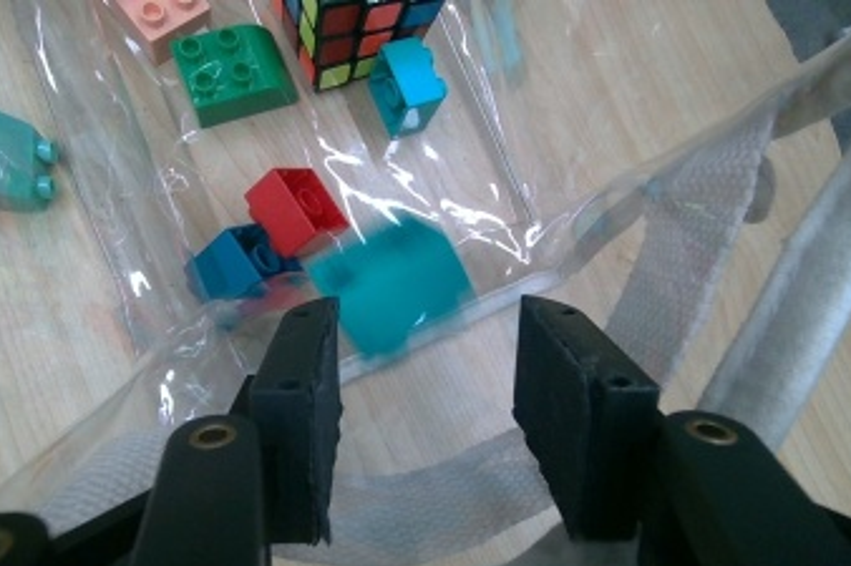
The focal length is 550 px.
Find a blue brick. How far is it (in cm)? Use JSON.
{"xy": [409, 91], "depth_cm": 23.9}
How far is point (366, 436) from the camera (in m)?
0.242
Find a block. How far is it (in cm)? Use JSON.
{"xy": [230, 66], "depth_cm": 23.1}
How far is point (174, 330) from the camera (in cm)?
22.9
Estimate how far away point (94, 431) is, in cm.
21.5
